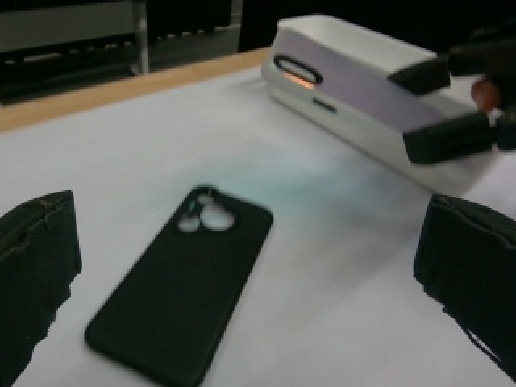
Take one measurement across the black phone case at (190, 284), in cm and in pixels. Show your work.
Actual size ≈ 7.5 cm
Edge pixels: (139, 259), (234, 306)
Apparent size = √((234 - 139)² + (306 - 259)²) = 106 px
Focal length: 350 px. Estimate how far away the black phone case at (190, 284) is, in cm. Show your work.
Depth = focal length × actual size / apparent size = 350 × 7.5 / 106 = 24.8 cm
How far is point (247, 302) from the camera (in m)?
0.243
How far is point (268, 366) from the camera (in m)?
0.211
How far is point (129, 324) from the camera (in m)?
0.214
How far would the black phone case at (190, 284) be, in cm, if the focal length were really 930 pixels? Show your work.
Depth = focal length × actual size / apparent size = 930 × 7.5 / 106 = 65.8 cm
